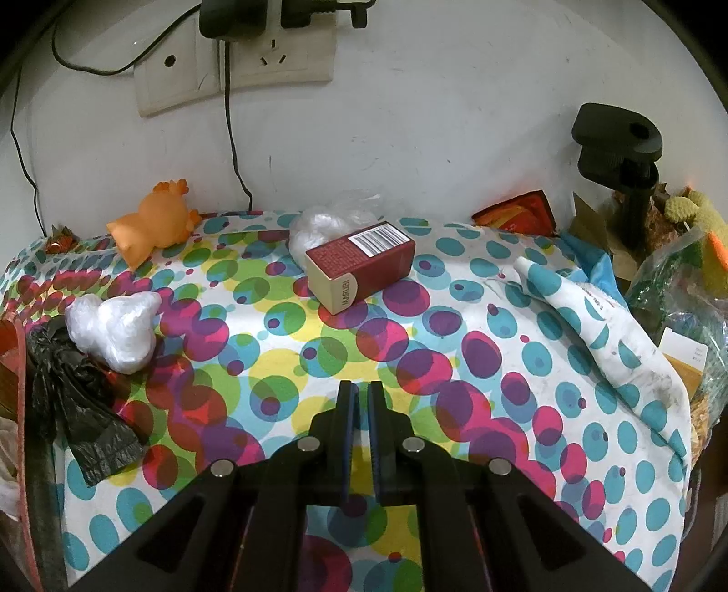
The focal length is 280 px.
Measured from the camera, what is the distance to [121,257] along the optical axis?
19.2 centimetres

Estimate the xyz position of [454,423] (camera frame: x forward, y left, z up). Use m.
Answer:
(0.121, -0.045, -0.052)

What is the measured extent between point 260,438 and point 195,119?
237mm

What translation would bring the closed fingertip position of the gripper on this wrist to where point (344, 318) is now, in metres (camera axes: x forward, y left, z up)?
(0.031, 0.009, 0.034)

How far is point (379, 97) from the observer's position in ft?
0.52

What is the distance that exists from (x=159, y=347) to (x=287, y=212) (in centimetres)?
15.5

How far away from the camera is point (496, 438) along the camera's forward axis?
11.5 cm

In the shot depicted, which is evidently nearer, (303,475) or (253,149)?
(303,475)

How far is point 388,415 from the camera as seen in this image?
0.326 ft

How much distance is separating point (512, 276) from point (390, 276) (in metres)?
0.10

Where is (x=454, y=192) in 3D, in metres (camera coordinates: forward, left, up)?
(0.220, -0.084, 0.107)

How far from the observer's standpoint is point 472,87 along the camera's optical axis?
14.6 cm

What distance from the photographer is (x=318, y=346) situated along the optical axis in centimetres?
14.7

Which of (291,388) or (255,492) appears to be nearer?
(255,492)

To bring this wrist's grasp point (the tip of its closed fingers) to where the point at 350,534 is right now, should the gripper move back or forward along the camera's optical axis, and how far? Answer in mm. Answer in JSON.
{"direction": "back", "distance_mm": 41}

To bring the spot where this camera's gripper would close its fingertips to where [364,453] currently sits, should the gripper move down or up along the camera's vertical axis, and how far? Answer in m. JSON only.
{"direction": "down", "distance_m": 0.025}

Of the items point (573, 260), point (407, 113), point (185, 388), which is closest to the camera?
point (185, 388)

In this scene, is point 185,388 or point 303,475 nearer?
point 303,475

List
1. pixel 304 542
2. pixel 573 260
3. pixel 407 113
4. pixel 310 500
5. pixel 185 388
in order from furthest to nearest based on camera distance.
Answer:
pixel 573 260, pixel 407 113, pixel 185 388, pixel 304 542, pixel 310 500

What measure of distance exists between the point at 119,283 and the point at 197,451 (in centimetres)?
17.1

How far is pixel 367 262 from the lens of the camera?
0.15 meters

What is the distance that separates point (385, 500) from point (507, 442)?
82 millimetres

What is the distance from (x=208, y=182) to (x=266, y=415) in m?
0.21

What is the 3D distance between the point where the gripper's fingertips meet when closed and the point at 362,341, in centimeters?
3.0

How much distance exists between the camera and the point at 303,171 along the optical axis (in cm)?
20.7

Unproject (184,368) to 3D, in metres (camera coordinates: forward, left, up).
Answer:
(0.132, 0.098, -0.030)

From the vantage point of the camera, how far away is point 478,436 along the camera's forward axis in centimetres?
11.6
